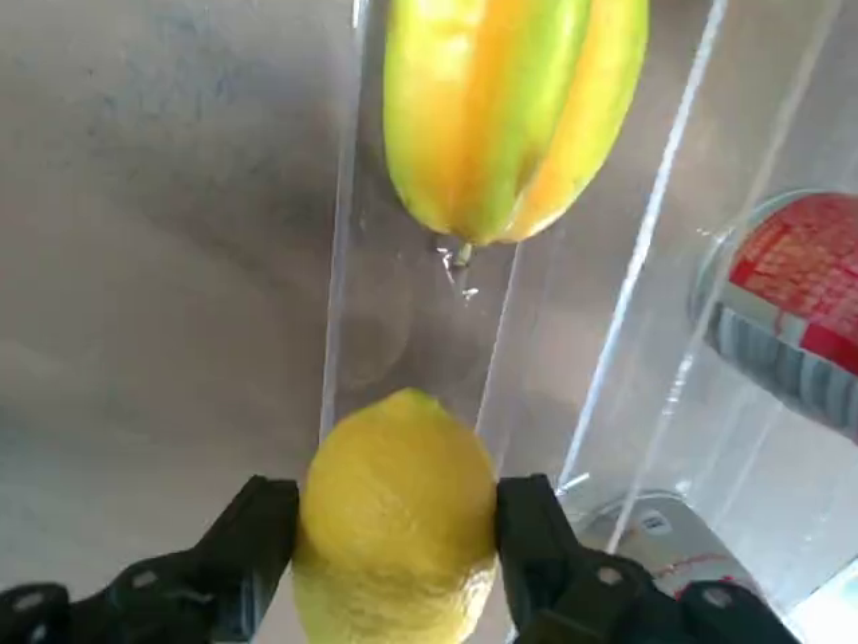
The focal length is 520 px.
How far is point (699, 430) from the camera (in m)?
0.281
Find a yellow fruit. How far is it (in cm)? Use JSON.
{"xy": [394, 550], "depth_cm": 11.6}
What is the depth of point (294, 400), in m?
0.219
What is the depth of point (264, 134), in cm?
17.2
